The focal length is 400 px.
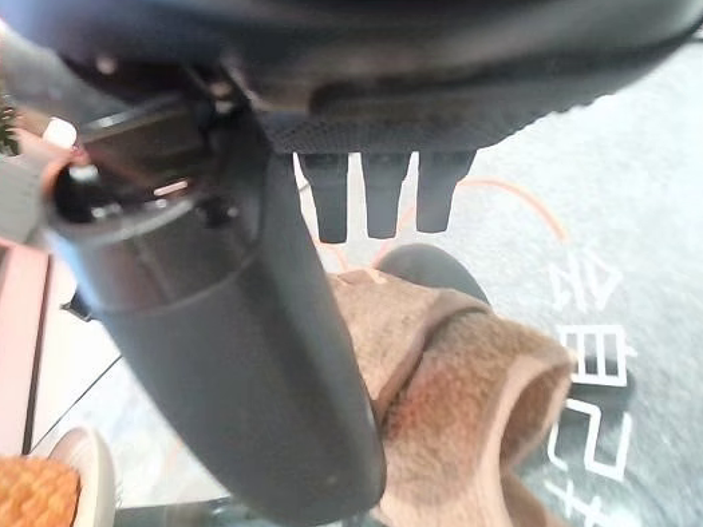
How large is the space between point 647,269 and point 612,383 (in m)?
0.440

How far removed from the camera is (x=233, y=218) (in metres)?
0.058

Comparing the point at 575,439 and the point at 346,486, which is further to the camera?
the point at 575,439

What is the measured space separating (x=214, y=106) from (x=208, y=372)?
0.138 feet

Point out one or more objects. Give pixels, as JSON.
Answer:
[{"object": "cloth", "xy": [476, 397]}]

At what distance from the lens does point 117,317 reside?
0.197ft

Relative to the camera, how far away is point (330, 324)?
0.080 m

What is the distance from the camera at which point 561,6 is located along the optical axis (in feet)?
0.160

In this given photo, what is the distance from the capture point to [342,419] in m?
0.087

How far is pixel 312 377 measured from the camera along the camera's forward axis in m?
0.077

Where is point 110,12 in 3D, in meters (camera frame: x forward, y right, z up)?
(0.047, -0.028, 0.030)

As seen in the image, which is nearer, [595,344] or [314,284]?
[314,284]

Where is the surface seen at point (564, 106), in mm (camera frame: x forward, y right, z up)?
(62, 33, 24)

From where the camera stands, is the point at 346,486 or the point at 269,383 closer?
the point at 269,383

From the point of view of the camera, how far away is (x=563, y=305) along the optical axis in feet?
0.543

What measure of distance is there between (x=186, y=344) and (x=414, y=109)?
0.051 m

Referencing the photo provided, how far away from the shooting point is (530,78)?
57mm

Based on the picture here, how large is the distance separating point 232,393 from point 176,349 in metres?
0.013
